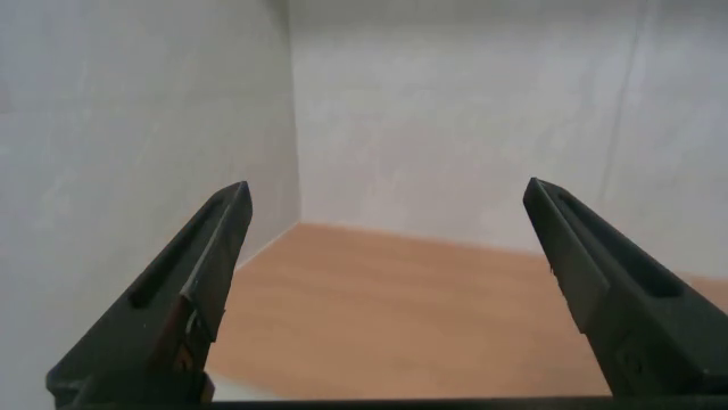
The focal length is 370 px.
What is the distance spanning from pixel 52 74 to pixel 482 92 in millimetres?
801

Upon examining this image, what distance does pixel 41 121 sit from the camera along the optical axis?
471 mm

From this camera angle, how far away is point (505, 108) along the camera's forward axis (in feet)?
2.833

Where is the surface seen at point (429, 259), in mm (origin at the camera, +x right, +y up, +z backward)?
(163, -126, -913)

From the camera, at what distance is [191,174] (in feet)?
2.361

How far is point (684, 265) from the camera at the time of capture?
84.8cm

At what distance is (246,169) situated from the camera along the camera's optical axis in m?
0.870

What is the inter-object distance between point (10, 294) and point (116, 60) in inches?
13.97

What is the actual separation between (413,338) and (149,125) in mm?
578

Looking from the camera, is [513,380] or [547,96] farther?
[547,96]

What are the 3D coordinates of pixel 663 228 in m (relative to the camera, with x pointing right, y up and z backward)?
(0.694, -0.047, -0.838)

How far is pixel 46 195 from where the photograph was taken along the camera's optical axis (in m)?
0.485

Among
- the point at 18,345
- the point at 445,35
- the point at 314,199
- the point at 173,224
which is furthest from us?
the point at 314,199

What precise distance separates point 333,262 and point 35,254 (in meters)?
0.551

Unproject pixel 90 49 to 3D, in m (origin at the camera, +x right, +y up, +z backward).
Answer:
(-0.389, 0.225, -0.516)

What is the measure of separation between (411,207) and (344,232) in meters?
0.205

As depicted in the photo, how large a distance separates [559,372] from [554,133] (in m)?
0.532

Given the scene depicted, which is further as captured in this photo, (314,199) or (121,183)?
(314,199)

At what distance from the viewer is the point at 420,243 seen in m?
1.005

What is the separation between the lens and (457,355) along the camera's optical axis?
59.2 cm

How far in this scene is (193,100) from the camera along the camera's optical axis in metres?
0.703

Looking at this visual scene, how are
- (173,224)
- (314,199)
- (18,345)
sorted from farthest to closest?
(314,199) > (173,224) > (18,345)

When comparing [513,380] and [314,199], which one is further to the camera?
[314,199]
